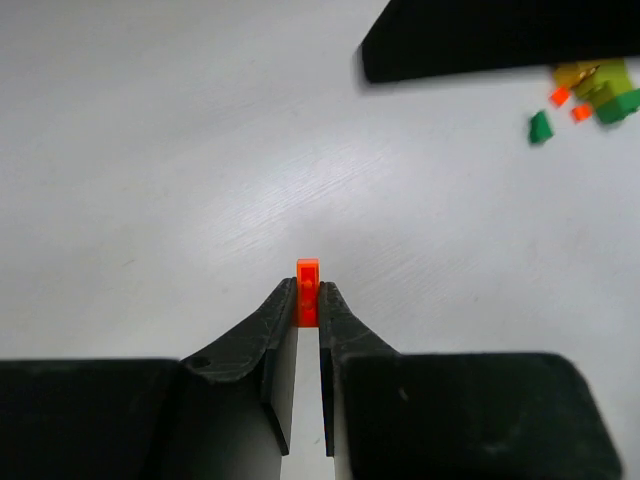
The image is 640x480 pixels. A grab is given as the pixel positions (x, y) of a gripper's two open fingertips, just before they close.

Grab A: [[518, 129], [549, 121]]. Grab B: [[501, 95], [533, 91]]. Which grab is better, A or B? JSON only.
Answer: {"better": "A", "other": "misses"}

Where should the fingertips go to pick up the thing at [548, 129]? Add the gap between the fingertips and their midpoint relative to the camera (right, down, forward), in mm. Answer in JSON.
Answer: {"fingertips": [[518, 135], [554, 126]], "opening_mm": 51, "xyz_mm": [237, -127, 430]}

